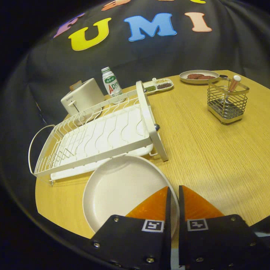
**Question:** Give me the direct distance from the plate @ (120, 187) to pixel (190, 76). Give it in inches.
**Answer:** 24.6

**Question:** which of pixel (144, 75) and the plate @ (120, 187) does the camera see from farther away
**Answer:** pixel (144, 75)

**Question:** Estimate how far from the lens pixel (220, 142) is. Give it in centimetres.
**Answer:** 20.5

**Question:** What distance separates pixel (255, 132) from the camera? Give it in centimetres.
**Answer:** 17.7

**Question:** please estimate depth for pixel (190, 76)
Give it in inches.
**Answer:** 20.4

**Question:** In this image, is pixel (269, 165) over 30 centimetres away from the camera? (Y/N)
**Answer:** N

